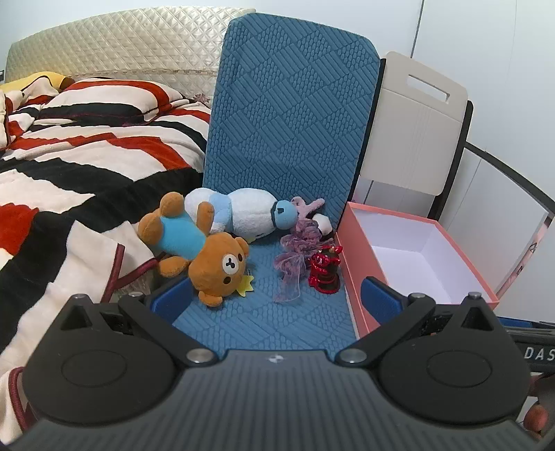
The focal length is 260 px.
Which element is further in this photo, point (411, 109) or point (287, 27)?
point (411, 109)

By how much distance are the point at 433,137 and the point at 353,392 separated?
0.77 meters

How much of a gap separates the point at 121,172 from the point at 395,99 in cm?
65.4

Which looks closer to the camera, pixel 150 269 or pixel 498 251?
pixel 150 269

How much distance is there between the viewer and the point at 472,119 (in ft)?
2.15

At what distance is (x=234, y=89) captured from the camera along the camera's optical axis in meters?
0.54

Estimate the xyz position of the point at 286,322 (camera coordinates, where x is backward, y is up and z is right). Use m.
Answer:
(-0.453, -0.199, 0.003)

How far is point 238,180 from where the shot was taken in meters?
0.63

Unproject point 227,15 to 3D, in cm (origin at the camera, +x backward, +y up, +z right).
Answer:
(-84.5, 87.6, -25.5)

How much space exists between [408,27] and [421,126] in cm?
91.5

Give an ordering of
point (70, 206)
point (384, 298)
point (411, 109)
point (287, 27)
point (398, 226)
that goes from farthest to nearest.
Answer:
point (398, 226) > point (411, 109) > point (287, 27) > point (70, 206) > point (384, 298)

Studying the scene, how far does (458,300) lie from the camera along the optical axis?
1.771ft

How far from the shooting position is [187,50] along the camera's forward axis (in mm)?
906

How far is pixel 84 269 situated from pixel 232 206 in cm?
36.7

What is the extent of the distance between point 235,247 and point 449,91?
0.71m

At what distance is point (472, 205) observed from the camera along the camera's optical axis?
0.63 m

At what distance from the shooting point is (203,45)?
0.91 m

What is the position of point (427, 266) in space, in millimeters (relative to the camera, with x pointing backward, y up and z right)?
(-690, -155, 438)

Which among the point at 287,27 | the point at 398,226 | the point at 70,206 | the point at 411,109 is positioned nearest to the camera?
the point at 70,206

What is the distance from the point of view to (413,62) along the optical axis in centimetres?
51.9

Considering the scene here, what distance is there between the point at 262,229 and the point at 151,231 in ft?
0.93

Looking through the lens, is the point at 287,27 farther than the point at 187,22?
No

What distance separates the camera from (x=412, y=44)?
3.432 ft
